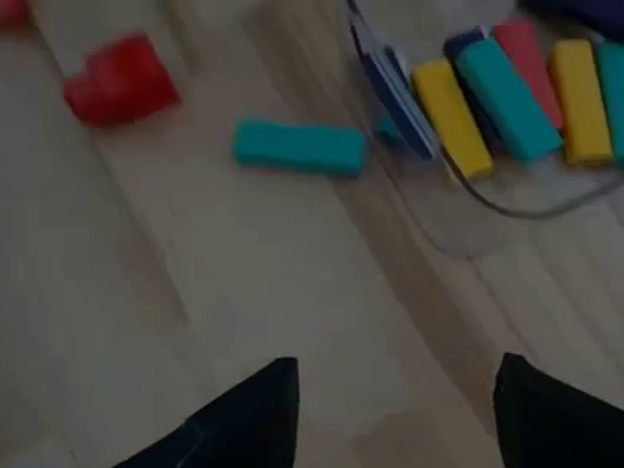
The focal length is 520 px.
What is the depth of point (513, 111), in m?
0.290
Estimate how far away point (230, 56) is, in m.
0.328
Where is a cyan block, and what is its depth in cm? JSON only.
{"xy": [620, 63], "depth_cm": 31.4}
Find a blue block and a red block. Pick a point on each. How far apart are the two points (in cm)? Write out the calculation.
Blue block: at (310, 149), depth: about 30.2 cm
Red block: at (513, 34), depth: about 31.4 cm
Difference in the image plane: about 14.3 cm
Depth difference = 31.4 - 30.2 = 1.2 cm
Distance = sqrt(difference in the image plane^2 + depth difference^2) = sqrt(14.3^2 + 1.2^2) = 14.4 cm
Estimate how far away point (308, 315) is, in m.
0.297
